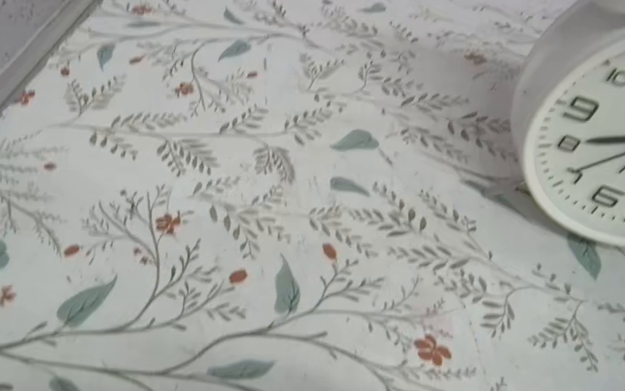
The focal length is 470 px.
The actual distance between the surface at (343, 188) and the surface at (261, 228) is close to 5.6cm.
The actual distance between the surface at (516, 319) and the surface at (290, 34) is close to 24.8cm.
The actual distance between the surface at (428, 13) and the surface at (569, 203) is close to 21.9cm.
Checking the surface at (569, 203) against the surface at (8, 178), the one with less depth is the surface at (8, 178).
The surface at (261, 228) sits 24.4cm from the camera.
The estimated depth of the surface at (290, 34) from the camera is 38.1cm.
